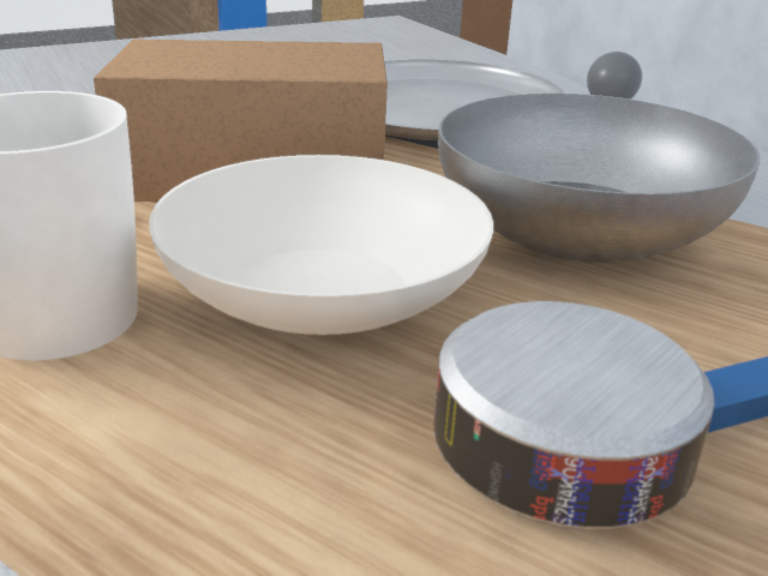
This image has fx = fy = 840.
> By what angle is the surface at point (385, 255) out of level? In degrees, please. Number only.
31
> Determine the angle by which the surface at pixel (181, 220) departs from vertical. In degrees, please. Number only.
32
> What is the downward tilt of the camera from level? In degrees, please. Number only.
29
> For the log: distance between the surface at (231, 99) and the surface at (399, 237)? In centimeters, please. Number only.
11.9
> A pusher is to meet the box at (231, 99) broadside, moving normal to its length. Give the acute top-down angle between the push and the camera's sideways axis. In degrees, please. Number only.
87
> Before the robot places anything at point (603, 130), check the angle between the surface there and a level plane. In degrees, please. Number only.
70
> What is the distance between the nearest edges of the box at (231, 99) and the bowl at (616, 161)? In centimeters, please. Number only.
2.9
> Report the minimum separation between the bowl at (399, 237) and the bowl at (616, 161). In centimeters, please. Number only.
0.5
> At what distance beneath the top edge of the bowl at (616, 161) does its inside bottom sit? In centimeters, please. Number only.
4.3
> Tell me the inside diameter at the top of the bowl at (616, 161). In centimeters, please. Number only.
14.8
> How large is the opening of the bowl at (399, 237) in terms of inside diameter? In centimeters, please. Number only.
14.0
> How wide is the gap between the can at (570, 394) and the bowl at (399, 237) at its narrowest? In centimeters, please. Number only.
1.8
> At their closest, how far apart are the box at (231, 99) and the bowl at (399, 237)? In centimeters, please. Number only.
3.2
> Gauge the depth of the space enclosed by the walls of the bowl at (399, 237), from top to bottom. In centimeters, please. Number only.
3.6
